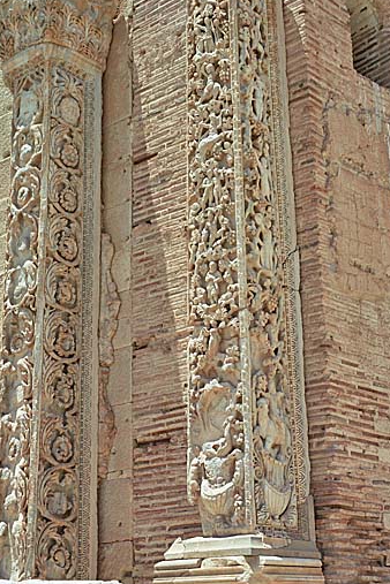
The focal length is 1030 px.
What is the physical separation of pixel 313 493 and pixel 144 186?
2790 millimetres

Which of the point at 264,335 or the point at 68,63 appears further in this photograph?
the point at 68,63

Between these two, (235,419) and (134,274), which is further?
(134,274)

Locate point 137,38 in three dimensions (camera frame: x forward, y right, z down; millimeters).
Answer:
(8514, -475, -2112)

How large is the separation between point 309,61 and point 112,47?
6.54ft

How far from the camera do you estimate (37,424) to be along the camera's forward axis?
24.5 feet

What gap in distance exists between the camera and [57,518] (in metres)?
7.33

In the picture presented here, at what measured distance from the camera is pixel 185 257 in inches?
296

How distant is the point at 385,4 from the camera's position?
8.43 m

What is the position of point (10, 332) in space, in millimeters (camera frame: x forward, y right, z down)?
(7913, -1419, 311)

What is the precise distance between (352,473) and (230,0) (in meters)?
3.44

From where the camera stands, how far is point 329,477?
6.63 meters

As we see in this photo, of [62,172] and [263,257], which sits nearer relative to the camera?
[263,257]

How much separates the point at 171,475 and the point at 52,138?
9.41 ft

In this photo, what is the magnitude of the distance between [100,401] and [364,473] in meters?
2.11

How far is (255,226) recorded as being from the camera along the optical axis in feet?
22.8

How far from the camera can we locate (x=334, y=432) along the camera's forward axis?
6718mm

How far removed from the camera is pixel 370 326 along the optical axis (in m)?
7.33

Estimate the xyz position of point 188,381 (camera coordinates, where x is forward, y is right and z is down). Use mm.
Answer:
(6806, -42, 595)

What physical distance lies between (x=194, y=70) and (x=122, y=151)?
45.5 inches

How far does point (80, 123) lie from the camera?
841 cm
